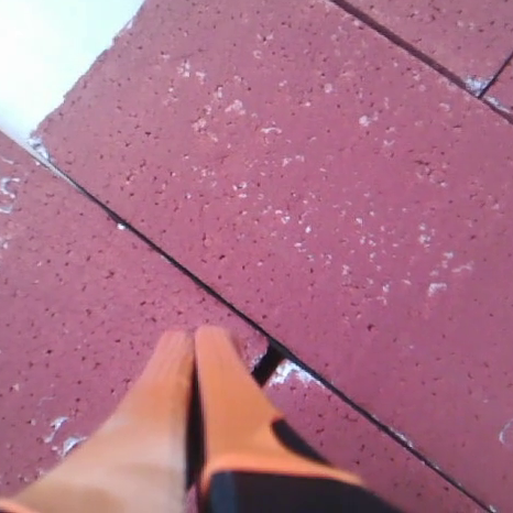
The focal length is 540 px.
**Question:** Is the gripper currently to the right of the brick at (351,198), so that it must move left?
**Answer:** No.

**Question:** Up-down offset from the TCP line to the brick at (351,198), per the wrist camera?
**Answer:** That's 1.0 centimetres up, gripper frame.

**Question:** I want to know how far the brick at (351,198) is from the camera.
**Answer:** It's about 20.3 centimetres away.

